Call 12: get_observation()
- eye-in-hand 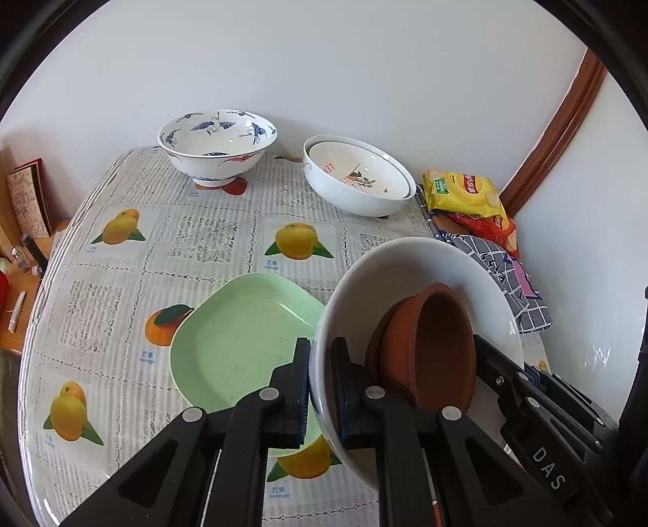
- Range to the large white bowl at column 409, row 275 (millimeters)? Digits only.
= 124
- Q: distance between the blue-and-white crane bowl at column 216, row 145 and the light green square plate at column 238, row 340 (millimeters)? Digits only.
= 339
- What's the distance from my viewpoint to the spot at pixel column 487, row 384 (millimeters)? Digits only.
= 116
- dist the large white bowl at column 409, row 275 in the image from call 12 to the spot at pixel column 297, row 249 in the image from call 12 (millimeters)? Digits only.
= 202
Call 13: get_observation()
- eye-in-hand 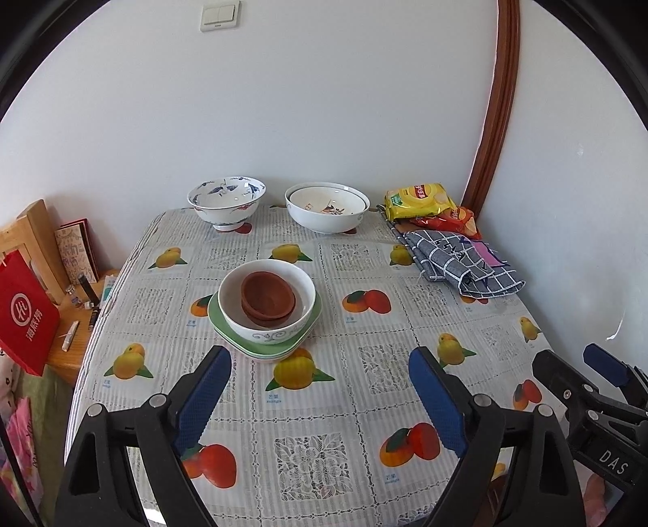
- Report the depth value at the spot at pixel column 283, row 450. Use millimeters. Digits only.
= 230
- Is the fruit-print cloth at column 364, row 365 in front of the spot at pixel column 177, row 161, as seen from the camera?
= Yes.
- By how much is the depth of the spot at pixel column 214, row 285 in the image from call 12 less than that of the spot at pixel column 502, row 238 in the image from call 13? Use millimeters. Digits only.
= 377
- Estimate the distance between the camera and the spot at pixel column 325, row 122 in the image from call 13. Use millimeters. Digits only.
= 537
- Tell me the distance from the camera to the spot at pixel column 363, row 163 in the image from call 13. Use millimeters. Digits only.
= 626
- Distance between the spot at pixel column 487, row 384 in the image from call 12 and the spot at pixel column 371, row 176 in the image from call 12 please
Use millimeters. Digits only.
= 415
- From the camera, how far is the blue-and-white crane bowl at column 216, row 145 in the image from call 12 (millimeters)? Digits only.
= 357
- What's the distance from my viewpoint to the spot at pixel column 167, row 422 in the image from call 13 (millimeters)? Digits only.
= 62
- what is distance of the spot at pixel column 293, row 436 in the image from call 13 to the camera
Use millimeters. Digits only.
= 244
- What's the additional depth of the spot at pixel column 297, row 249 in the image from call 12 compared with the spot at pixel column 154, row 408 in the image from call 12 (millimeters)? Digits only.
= 142
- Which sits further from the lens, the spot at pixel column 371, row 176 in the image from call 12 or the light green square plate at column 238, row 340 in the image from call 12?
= spot at pixel column 371, row 176 in the image from call 12
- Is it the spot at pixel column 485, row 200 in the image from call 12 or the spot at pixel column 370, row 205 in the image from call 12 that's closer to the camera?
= spot at pixel column 370, row 205 in the image from call 12
